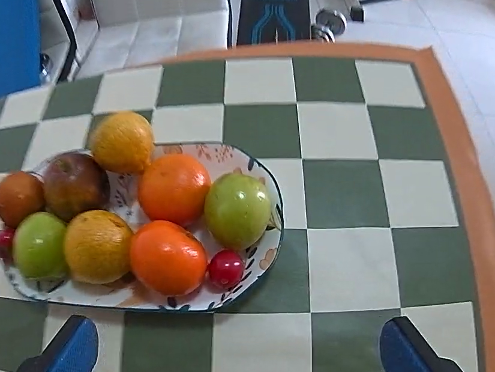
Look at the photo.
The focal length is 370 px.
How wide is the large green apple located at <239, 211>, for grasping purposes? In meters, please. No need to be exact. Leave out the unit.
0.06

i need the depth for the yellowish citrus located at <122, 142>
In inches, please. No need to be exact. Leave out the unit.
12

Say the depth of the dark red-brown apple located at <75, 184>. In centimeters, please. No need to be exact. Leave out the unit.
30

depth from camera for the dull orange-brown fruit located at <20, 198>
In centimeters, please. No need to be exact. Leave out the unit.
30

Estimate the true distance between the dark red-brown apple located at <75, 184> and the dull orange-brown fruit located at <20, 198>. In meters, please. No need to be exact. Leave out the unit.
0.06

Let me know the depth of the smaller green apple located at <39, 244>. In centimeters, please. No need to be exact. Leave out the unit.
28

